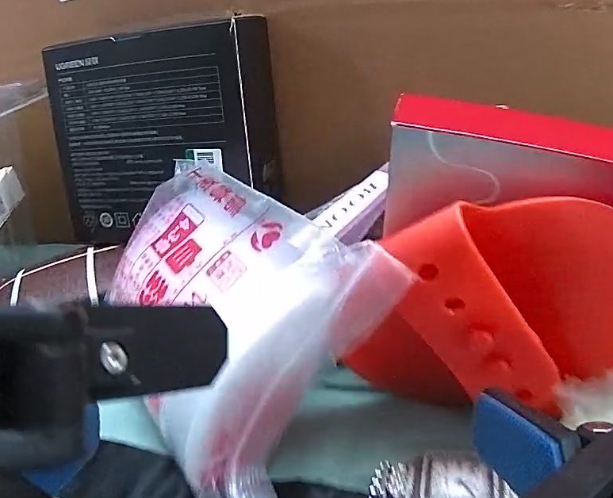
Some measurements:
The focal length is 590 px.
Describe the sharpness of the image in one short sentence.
The image is somewhat soft, with fine print too blurry to read.

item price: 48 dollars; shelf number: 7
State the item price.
48 dollars

I want to know how far the point at (305, 183) is from the camera. Use centimeters. Write numbers in words.
thirty centimetres

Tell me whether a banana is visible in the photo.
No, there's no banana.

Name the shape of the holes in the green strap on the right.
The strap is orange-red, not green; its holes are round.

If you measured straight from the point at (158, 484) to the spot at pixel (440, 480) with a ruler, what would you get? Use centimeters. Write numbers in words.
ten centimetres

In this photo, does the spot at pixel (440, 480) lie less than 10 centimetres from the point the shot was taken from?
no

